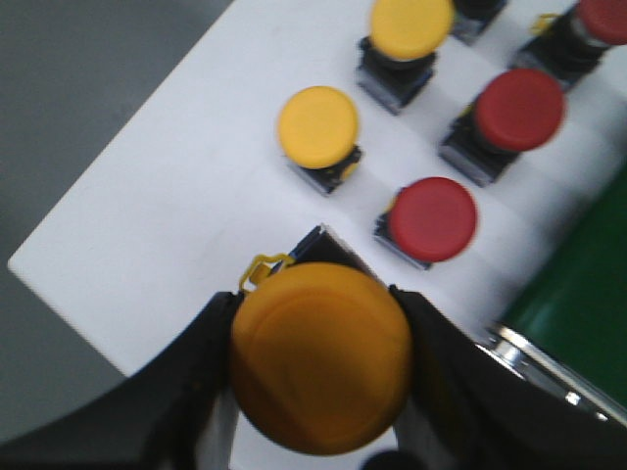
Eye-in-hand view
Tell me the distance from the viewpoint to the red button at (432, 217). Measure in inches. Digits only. 8.3
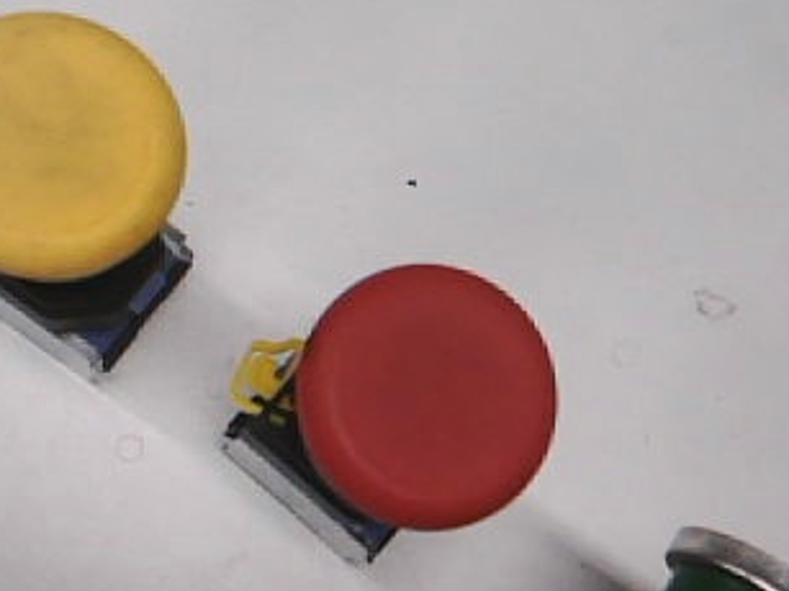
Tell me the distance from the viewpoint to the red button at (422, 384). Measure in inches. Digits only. 7.1
